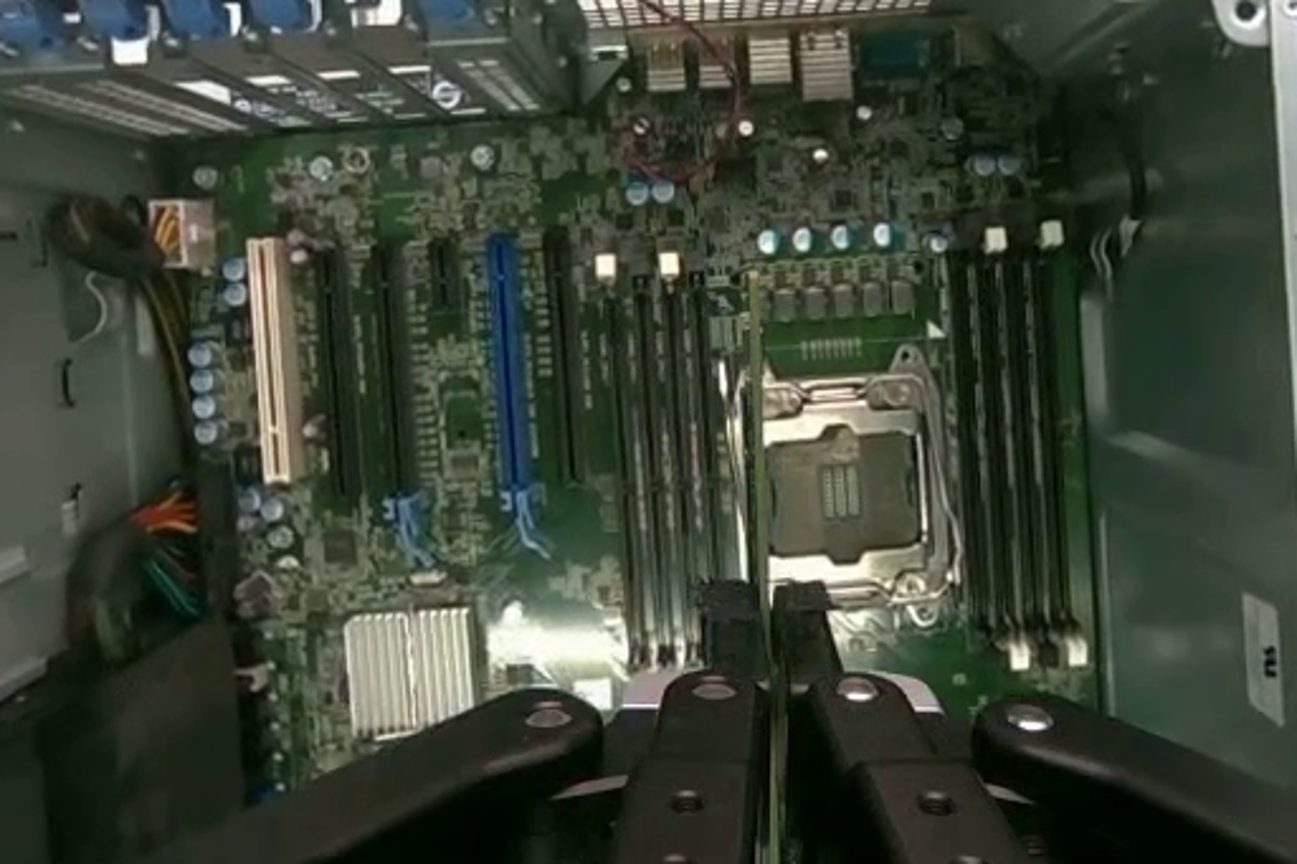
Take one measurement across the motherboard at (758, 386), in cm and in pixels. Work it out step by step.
Physical size ≈ 32.1 cm
Opposite edges: (205, 447), (1078, 352)
Size in pixels = sqrt((1078 - 205)^2 + (447 - 352)^2) = 878 px
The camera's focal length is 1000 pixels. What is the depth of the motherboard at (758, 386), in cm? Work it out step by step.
Depth = focal length * physical size / size in pixels = 1000 * 32.1 / 878 = 36.6 cm
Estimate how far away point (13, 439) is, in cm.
27.7
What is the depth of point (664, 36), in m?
0.337
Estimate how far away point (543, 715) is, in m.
0.097
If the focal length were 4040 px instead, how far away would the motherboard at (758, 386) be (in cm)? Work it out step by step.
Depth = focal length * physical size / size in pixels = 4040 * 32.1 / 878 = 147.7 cm
